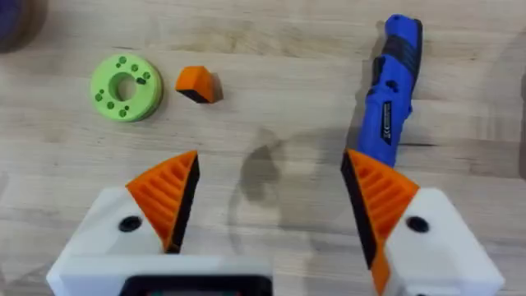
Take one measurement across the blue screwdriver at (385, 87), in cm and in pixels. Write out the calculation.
True span: about 4.7 cm
Opposite edges: (371, 84), (412, 94)
Apparent span = sqrt((412 - 371)^2 + (94 - 84)^2) = 42 px
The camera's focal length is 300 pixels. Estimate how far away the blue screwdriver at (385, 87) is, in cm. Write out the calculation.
Depth = focal length * true span / apparent span = 300 * 4.7 / 42 = 33.6 cm
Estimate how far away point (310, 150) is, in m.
0.392
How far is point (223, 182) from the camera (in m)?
0.397
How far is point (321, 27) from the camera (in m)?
0.397
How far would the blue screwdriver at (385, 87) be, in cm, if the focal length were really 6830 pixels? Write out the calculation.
Depth = focal length * true span / apparent span = 6830 * 4.7 / 42 = 764.3 cm
